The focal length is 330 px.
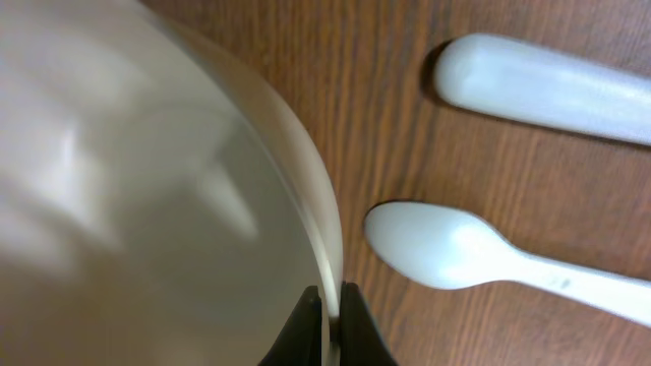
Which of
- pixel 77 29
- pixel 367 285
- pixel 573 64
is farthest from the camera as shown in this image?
pixel 367 285

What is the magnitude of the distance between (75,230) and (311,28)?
0.143 m

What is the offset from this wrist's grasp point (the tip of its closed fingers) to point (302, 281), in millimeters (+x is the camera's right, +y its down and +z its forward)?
(-9, 9, 51)

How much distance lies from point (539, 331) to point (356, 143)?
0.106 metres

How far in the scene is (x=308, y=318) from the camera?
7.2 centimetres

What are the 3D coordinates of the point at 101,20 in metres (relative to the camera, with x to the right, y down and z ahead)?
(-0.077, -0.056, 0.114)

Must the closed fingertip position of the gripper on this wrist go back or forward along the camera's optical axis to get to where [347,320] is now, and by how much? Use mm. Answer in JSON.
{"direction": "back", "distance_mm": 24}

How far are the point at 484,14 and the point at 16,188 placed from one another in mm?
199

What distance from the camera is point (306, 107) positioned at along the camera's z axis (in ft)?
0.422

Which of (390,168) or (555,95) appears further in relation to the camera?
(390,168)

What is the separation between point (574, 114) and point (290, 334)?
102 millimetres

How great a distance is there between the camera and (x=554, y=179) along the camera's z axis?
4.43 inches

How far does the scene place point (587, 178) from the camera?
0.110 metres

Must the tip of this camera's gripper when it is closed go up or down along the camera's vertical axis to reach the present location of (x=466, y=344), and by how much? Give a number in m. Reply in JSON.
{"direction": "down", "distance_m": 0.036}

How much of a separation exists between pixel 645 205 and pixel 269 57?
140mm

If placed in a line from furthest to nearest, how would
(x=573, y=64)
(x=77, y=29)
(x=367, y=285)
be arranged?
(x=367, y=285), (x=77, y=29), (x=573, y=64)

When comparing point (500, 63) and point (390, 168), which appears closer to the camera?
point (500, 63)

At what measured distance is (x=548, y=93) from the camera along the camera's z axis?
9.8 centimetres

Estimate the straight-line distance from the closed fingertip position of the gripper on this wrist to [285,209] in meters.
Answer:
0.048

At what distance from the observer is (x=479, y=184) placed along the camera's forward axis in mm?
120

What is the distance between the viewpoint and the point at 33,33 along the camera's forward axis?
11.8 centimetres

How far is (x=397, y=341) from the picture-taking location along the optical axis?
0.152 meters

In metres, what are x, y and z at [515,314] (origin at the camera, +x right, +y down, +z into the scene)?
(0.078, 0.054, 0.132)

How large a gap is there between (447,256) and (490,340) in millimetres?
50

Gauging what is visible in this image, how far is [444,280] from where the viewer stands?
12.7 centimetres

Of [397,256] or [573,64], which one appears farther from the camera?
[397,256]

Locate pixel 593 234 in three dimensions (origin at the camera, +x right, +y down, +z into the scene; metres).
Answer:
(0.095, 0.018, 0.115)
